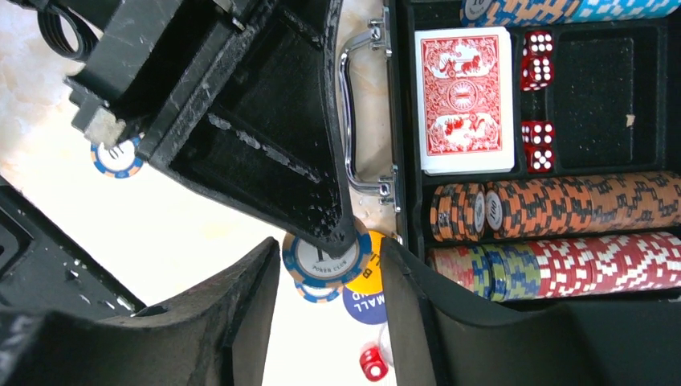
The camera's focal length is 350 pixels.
[request] Determine whether the spot at pixel (x=304, y=257) is positioned farther from the camera than the spot at pixel (x=487, y=96). Write 1 for yes and 0 for no.
[reply] 0
[request] How far away from the viewer does the spot at pixel (x=559, y=31) sit?
[reply] 23.6 cm
[request] Straight-line distance, the spot at pixel (x=409, y=168) to the spot at pixel (x=559, y=31)?
[reply] 14.2 cm
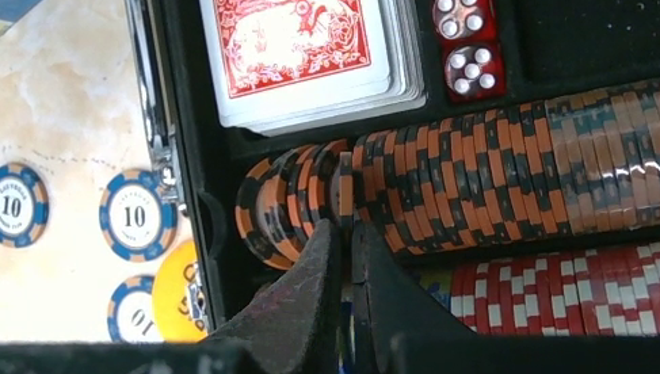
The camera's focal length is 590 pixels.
[request] Determine whether the spot at pixel (x=243, y=334) is positioned farther from the camera than the spot at pixel (x=63, y=148). Write 1 for yes and 0 for no.
[reply] 0
[request] How far away from the viewer does the spot at pixel (x=362, y=68) sit?
[reply] 18.4 cm
[request] Straight-line distance, the spot at pixel (x=618, y=152) to the spot at pixel (x=656, y=209)?
[reply] 1.8 cm
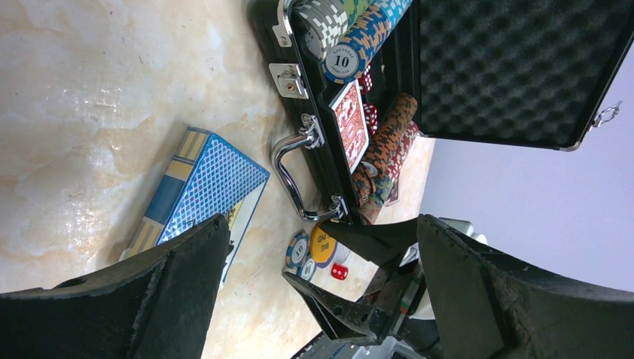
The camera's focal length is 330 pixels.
[request] Determine whether the spot at pixel (x=103, y=60) is positioned farther from the camera than the spot at pixel (x=174, y=61). Write 1 for yes and 0 for no.
[reply] 0
[request] How far away from the viewer does the spot at pixel (x=117, y=60) sit?
[reply] 15.2 cm
[request] Straight-line distance, the spot at pixel (x=103, y=60) to the spot at pixel (x=458, y=177)?
[reply] 87.5 cm
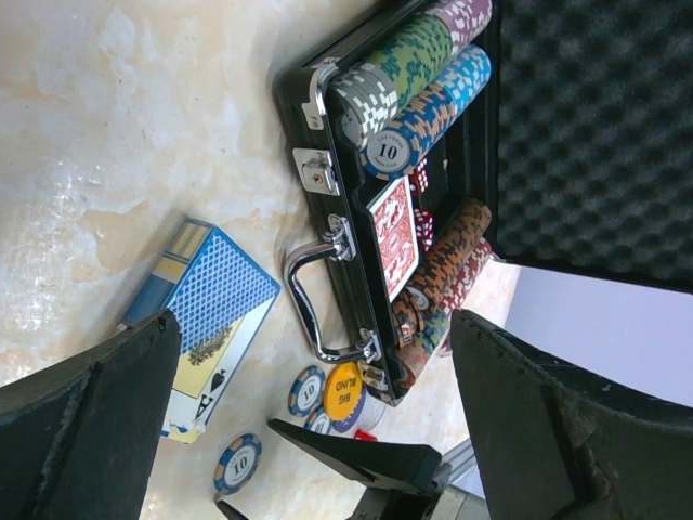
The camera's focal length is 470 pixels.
[request] Determine whether the spot at pixel (x=631, y=255) is positioned farther from the camera than the spot at pixel (x=144, y=333). Write 1 for yes and 0 for no.
[reply] 1
[request] How far away from the viewer does the spot at pixel (x=41, y=178) sit?
[reply] 16.0 cm
[request] Straight-line distance, the spot at pixel (x=691, y=424) to the spot at pixel (x=675, y=60)?
[reply] 36.9 cm
